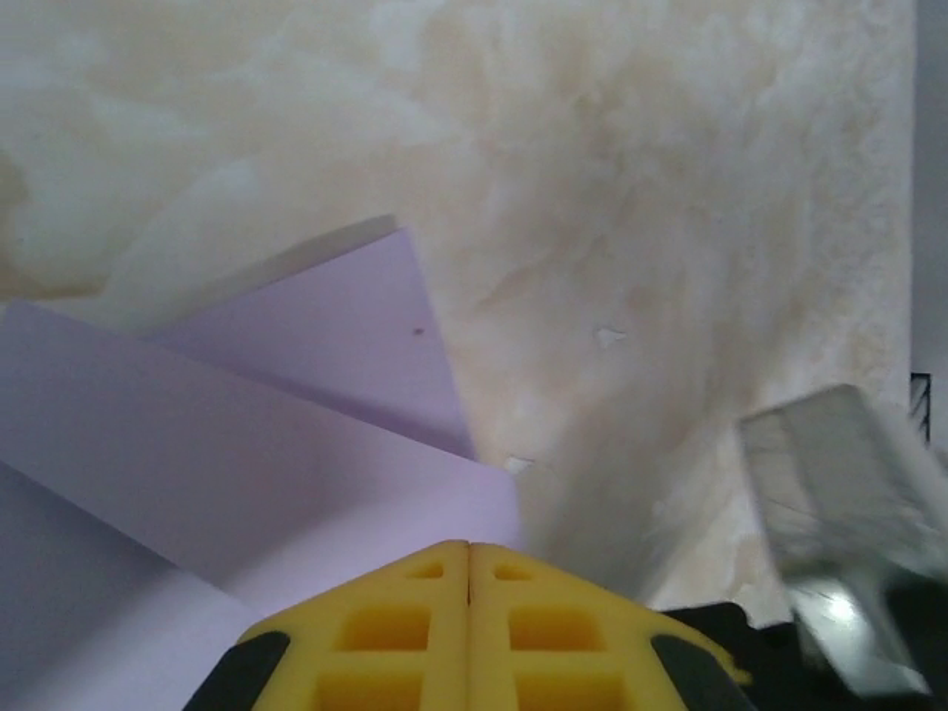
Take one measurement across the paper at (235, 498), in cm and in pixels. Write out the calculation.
Real size ≈ 3.4 cm
Endpoints: (206, 579), (275, 390)
Apparent size = √((275 − 206)² + (579 − 390)²) = 201 px
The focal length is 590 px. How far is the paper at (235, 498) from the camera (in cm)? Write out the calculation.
Distance = focal length × real size / apparent size = 590 × 3.4 / 201 = 10.0 cm
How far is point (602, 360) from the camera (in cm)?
17.9
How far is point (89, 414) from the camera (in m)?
0.085
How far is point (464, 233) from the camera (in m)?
0.137
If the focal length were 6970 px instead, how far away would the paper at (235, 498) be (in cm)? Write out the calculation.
Distance = focal length × real size / apparent size = 6970 × 3.4 / 201 = 117.9 cm
